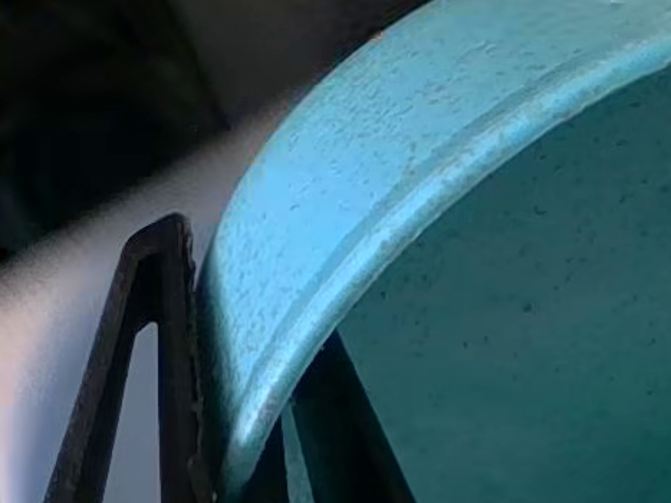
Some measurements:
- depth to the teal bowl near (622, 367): 199 millimeters
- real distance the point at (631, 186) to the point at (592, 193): 7 millimeters
